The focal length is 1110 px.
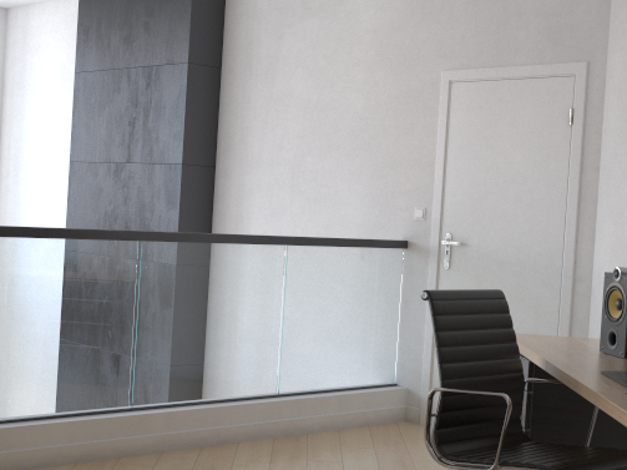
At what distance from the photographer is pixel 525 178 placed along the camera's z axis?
6281mm

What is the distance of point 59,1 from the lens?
9771mm

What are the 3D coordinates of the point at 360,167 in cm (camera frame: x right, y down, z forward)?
(30, -43, 716)

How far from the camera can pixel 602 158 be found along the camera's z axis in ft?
19.4

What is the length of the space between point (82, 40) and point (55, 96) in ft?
3.39

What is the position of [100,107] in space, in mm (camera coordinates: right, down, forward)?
(-1699, -1014, 8708)

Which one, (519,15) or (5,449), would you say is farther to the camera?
(519,15)

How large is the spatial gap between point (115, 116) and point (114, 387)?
363 centimetres

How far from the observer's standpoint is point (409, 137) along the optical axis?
6879 millimetres

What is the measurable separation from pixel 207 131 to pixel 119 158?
852 mm

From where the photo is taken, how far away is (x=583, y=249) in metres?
6.01

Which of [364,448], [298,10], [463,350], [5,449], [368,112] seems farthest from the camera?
[298,10]

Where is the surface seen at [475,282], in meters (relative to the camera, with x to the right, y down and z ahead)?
(0.93, 0.27, 6.50)

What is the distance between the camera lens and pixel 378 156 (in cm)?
705

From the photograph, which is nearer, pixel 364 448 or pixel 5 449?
pixel 5 449

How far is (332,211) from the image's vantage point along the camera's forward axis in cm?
732

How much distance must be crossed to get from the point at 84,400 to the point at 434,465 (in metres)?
1.80

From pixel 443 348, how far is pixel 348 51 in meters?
3.64

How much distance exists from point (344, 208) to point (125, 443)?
2.51 meters

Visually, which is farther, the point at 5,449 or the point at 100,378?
the point at 100,378

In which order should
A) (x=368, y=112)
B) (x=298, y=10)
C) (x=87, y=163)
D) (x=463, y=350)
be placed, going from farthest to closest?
1. (x=87, y=163)
2. (x=298, y=10)
3. (x=368, y=112)
4. (x=463, y=350)

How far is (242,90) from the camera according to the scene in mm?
7985

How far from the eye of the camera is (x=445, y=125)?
21.9 feet
